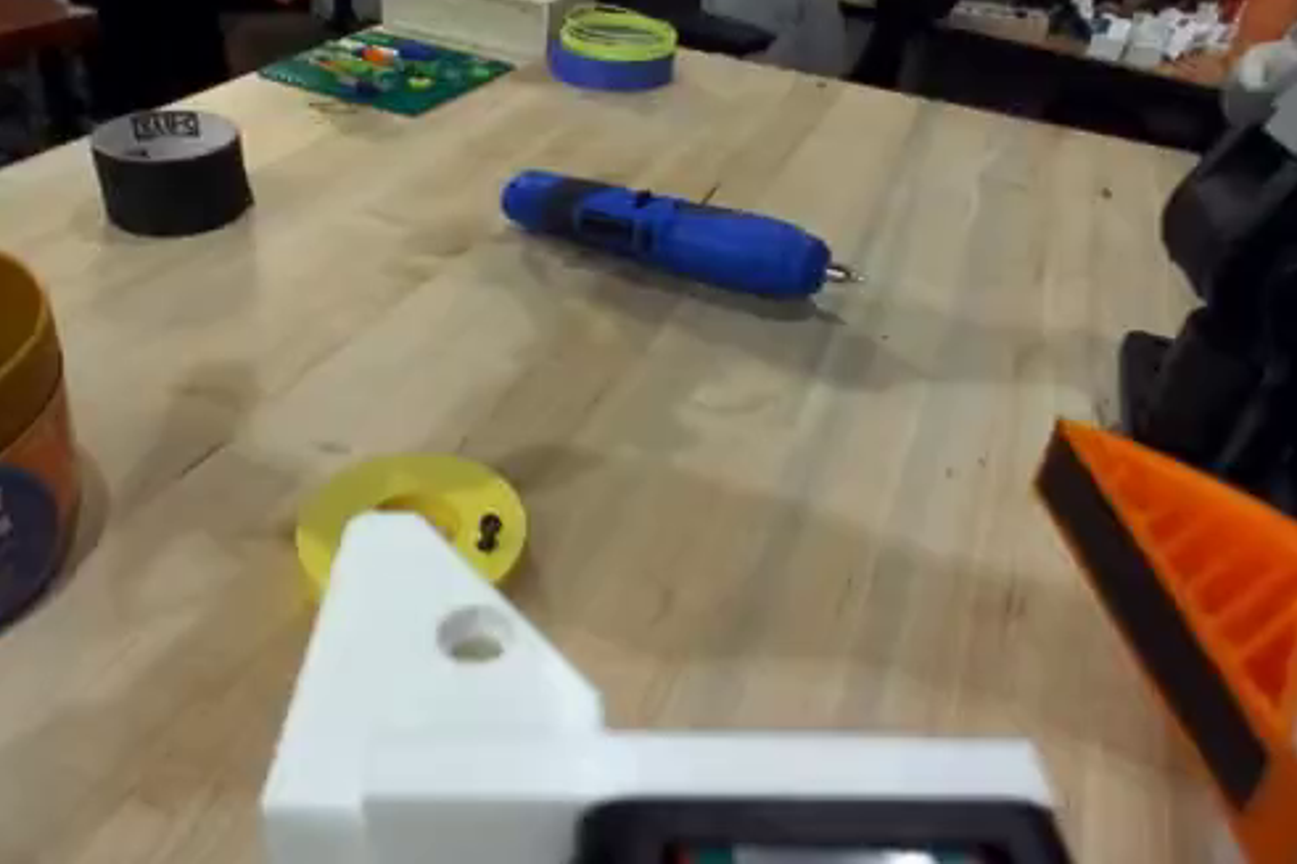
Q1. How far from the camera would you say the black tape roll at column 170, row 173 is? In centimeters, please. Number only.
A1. 56.1

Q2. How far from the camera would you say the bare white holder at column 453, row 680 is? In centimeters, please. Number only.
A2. 12.3

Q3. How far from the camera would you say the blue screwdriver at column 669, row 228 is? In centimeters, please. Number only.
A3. 56.4

